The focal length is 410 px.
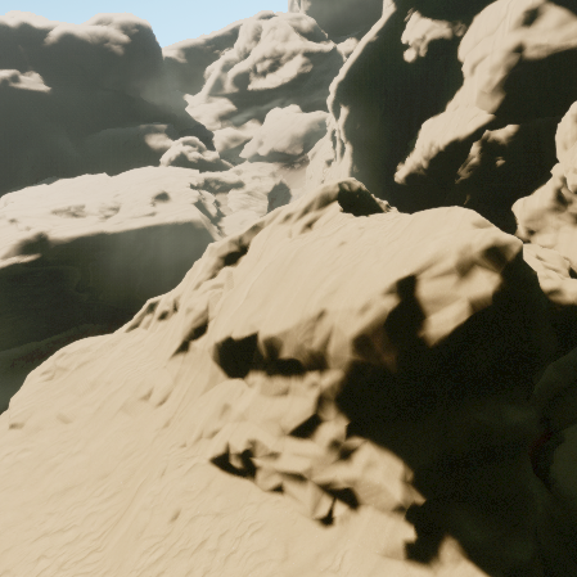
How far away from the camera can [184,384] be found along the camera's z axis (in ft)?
47.7

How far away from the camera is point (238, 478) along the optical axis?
1125 cm

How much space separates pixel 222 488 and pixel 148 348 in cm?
767

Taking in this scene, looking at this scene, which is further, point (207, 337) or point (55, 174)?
point (55, 174)

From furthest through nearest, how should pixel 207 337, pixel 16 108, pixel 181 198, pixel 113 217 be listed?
pixel 16 108, pixel 181 198, pixel 113 217, pixel 207 337

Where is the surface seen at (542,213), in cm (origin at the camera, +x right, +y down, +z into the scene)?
(1627, -479, 2450)

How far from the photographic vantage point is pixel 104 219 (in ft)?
143

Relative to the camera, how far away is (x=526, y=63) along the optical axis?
25.4m

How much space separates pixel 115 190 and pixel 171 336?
37.6 meters

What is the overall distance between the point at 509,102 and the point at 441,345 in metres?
26.5

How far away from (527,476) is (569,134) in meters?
18.9

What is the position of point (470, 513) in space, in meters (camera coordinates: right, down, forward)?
(3.76, 4.55, 8.54)

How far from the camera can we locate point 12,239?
3950cm

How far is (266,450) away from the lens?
1089 centimetres

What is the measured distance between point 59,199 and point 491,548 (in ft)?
162

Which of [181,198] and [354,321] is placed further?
[181,198]

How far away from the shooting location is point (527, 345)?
331 inches

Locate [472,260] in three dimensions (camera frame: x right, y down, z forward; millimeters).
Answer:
(3954, -625, 8452)

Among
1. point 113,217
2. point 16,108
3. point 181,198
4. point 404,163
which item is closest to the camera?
point 404,163

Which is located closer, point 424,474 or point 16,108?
point 424,474

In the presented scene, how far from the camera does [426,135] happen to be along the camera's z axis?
101 feet

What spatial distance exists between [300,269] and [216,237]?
33483 millimetres

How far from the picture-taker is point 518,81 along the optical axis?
84.9 ft
